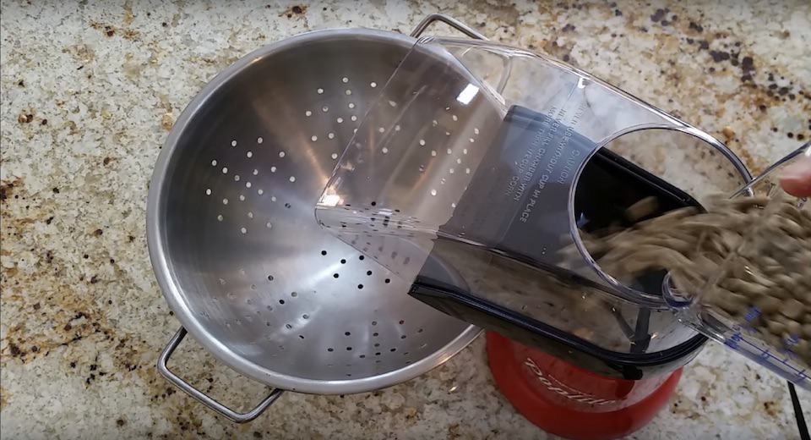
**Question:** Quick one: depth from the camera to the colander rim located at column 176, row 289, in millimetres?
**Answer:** 662

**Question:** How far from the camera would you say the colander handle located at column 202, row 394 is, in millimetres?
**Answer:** 662

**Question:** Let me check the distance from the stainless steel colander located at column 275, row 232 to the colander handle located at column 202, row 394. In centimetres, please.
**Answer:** 15.6

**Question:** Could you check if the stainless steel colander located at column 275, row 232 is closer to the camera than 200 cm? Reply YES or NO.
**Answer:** YES

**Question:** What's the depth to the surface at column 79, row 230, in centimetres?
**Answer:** 78.7

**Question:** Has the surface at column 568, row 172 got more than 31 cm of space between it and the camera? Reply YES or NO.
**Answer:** YES

